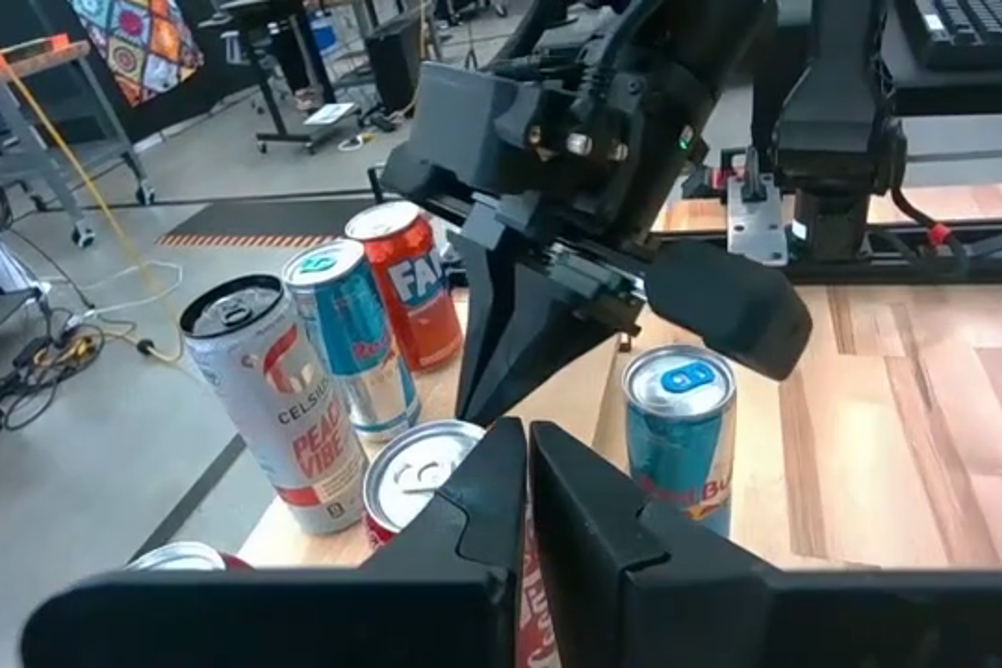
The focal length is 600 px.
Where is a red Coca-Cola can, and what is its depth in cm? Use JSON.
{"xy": [418, 461], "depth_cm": 23.3}
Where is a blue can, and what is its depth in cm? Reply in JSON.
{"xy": [678, 379], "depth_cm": 28.7}
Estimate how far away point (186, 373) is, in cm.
225.5
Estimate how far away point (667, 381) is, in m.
0.29
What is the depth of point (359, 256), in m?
0.36
